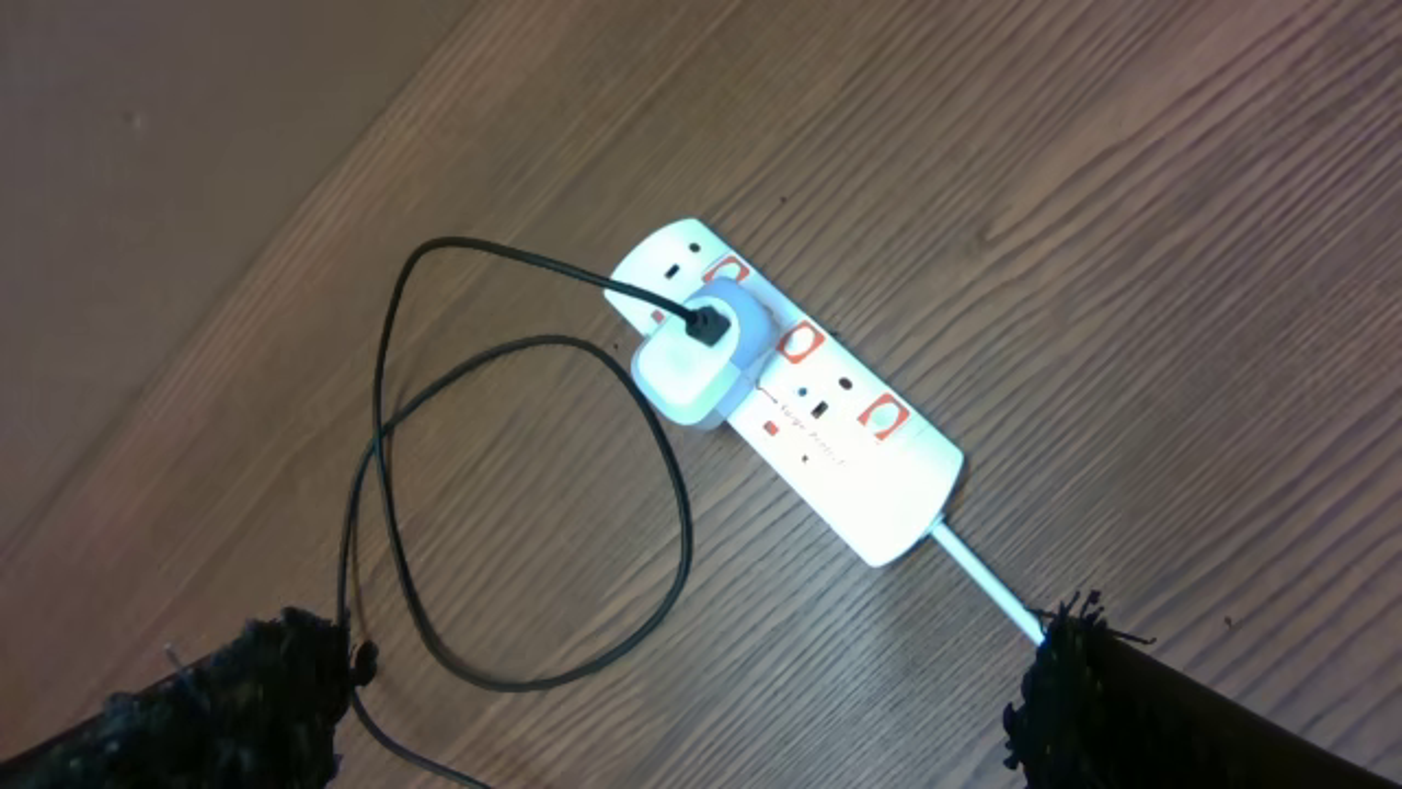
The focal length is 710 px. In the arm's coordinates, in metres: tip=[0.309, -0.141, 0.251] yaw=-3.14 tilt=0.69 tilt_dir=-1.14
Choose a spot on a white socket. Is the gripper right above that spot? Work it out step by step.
White socket: pixel (822, 417)
Spot straight below the gripper: (874, 567)
Gap right in the image ≈ -0.020 m
Gap up in the image ≈ 0.068 m
Image right, in the arm's axes = (cos(yaw), sin(yaw)) = (cos(-3.14), sin(-3.14)) = (-1.000, -0.002)
Image up, in the arm's axes = (-sin(yaw), cos(yaw)) = (0.002, -1.000)
Move = gap right × image right + gap up × image up = -0.020 × (-1.000, -0.002) + 0.068 × (0.002, -1.000) = (0.020, -0.068) m
New position = tip + move = (0.309, -0.141) + (0.020, -0.068) = (0.329, -0.209) m
Length of the move = √(0.020² + (-0.068)²) = 0.071 m
Lined up (within 0.02 m)? 0.071 ≥ 0.02, so no
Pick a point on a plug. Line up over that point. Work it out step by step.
Plug: pixel (697, 362)
Spot straight below the gripper: (874, 567)
Gap right in the image ≈ -0.071 m
Gap up in the image ≈ 0.091 m
Image right, in the arm's axes = (cos(yaw), sin(yaw)) = (cos(-3.14), sin(-3.14)) = (-1.000, -0.002)
Image up, in the arm's axes = (-sin(yaw), cos(yaw)) = (0.002, -1.000)
Move = gap right × image right + gap up × image up = -0.071 × (-1.000, -0.002) + 0.091 × (0.002, -1.000) = (0.071, -0.091) m
New position = tip + move = (0.309, -0.141) + (0.071, -0.091) = (0.380, -0.232) m
Length of the move = √(0.071² + (-0.091)²) = 0.115 m
Lined up already (within 0.02 m)? 0.115 ≥ 0.02, so no
